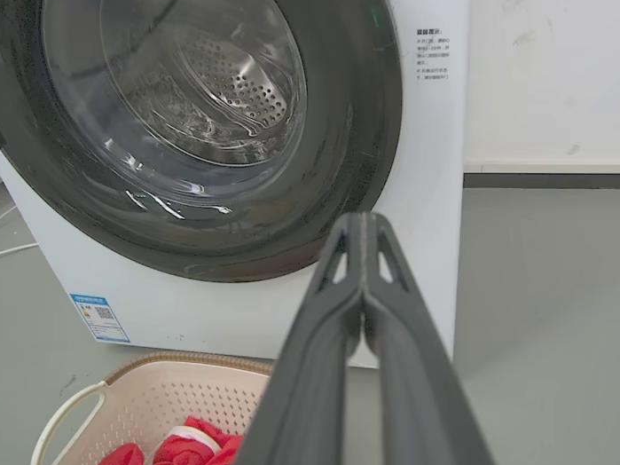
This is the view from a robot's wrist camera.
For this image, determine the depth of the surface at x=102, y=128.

About 564 mm

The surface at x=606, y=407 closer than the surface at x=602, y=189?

Yes

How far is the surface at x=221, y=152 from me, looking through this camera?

About 567 mm

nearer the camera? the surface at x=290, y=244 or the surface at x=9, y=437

The surface at x=290, y=244

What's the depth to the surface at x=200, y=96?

About 530 mm

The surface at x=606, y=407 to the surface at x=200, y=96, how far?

About 694 mm

